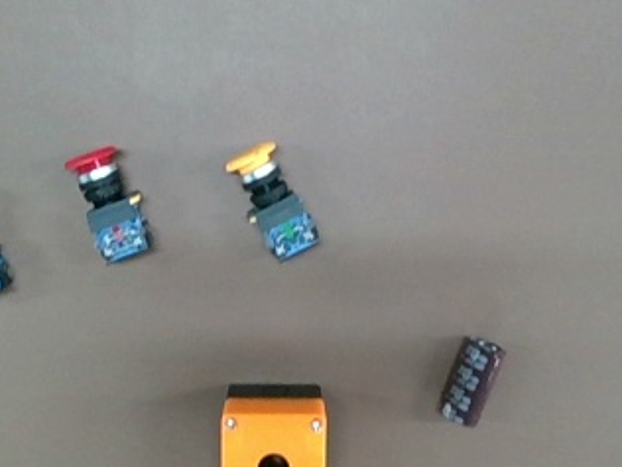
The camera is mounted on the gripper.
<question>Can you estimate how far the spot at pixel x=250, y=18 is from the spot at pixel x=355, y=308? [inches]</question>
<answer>8.9 in</answer>
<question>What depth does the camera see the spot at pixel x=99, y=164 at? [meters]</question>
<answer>0.526 m</answer>
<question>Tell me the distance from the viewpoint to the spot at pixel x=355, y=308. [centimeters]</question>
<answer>57.8 cm</answer>
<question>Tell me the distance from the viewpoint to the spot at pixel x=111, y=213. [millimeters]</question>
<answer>531 mm</answer>
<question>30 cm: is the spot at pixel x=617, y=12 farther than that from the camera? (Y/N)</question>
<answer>Y</answer>
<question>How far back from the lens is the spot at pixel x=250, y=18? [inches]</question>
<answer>21.4 in</answer>
